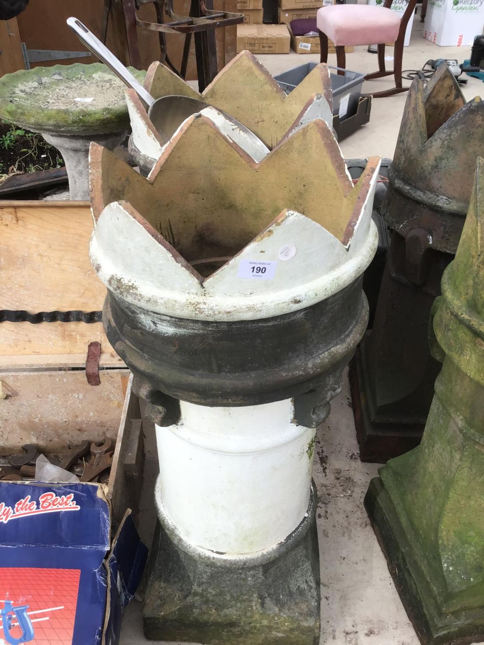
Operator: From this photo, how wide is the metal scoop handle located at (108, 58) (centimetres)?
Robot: 3 cm.
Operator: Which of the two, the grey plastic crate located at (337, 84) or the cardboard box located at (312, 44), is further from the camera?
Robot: The cardboard box.
